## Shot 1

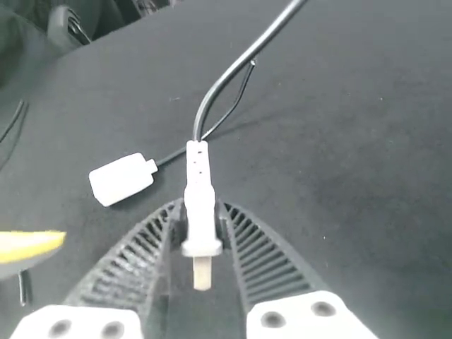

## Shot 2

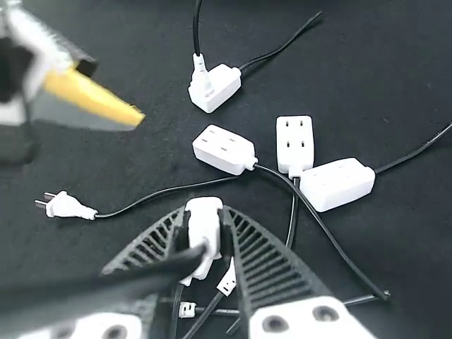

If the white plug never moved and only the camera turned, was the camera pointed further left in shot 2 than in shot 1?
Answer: yes
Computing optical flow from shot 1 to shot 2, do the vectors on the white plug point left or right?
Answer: right
